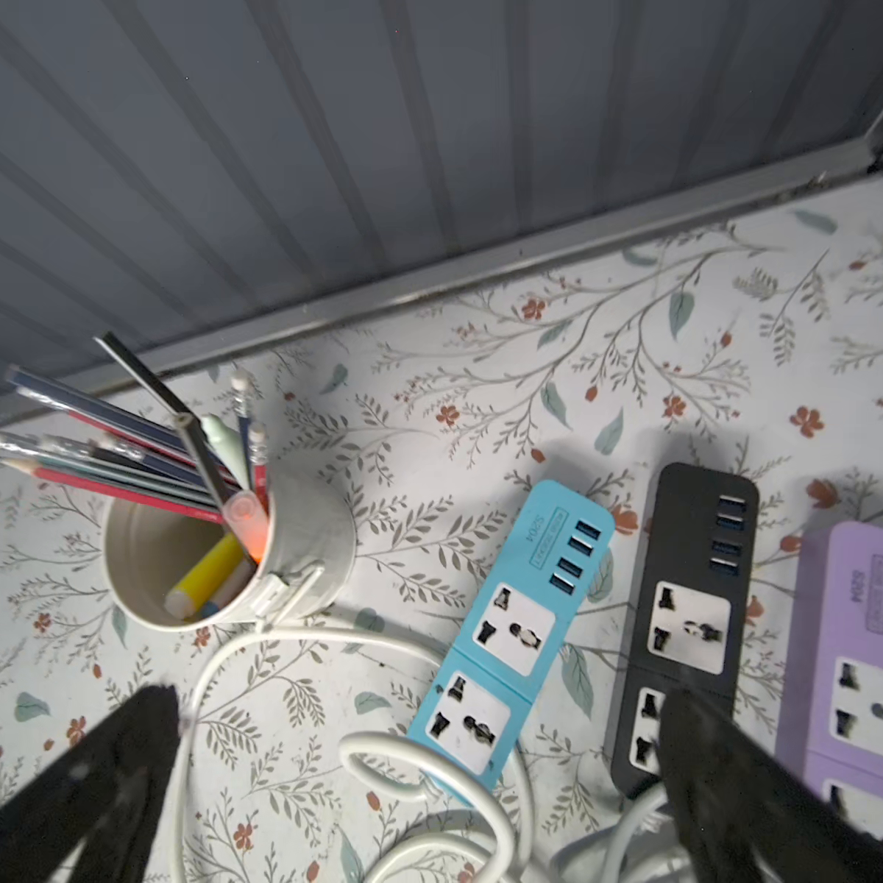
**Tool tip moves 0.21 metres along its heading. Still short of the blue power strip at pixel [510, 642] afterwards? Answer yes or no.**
No.

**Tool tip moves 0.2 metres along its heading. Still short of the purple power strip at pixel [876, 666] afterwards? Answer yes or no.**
No.

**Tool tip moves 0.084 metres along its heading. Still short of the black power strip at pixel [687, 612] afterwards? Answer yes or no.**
Yes.

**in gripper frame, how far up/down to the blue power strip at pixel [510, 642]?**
The TCP, moving up or down in the gripper's own frame to center on the blue power strip at pixel [510, 642], needs to go 0.122 metres down.

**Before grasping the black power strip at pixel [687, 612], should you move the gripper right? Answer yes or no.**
Yes.

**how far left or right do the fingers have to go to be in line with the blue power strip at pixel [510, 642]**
Roughly 0.045 metres to the right.

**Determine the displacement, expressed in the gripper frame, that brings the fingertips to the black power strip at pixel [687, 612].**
The TCP reaches the black power strip at pixel [687, 612] after a tool-frame translation of 0.133 metres to the right, 0.099 metres down and 0.125 metres forward.

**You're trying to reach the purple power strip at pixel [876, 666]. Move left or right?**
Right, that's it.

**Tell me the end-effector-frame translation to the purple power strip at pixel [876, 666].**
Shift 0.206 metres to the right, 0.101 metres down and 0.096 metres forward.

